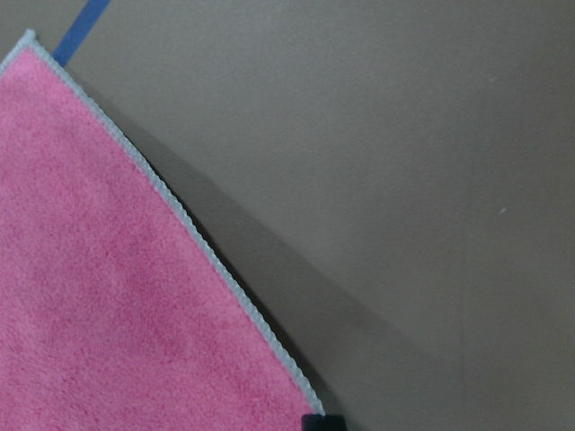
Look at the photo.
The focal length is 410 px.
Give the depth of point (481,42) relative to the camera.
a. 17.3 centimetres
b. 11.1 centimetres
a
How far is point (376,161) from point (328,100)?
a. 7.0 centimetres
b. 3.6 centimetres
b
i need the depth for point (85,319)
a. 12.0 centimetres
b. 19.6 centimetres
b
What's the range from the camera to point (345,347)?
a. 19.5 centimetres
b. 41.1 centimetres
a
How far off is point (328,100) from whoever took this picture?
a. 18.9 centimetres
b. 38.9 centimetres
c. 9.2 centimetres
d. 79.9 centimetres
a
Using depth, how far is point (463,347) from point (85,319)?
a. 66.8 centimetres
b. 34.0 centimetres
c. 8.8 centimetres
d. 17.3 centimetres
d
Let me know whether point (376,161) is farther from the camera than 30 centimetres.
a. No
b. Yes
a
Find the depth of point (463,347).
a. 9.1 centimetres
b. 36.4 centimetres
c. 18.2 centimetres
c
